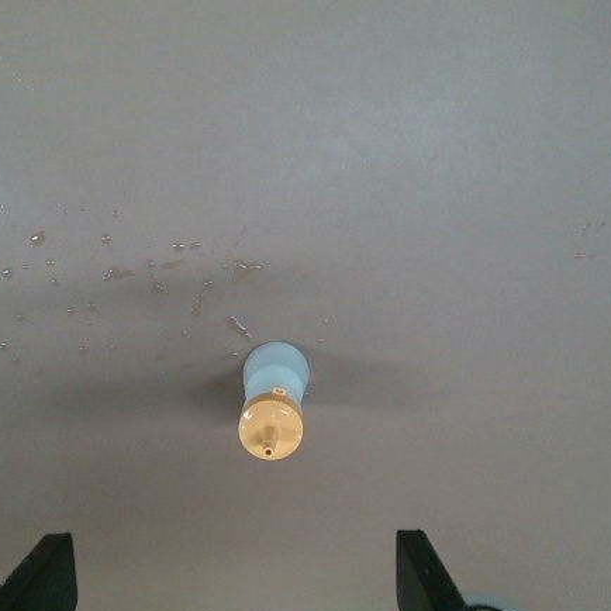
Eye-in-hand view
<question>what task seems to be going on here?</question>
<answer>The gripper may be about to pick something up off the wet surface, though the exact task isn't clear.</answer>
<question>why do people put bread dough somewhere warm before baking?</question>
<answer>To help it rise</answer>
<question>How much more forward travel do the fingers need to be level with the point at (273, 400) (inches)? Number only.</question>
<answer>11.0</answer>
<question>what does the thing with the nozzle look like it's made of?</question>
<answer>Probably plastic</answer>
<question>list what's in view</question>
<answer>A small bottle with a nozzle cap, scattered liquid drops on a grey surface, two dark gripper fingertips, and a bit of something light blue at the bottom edge.</answer>
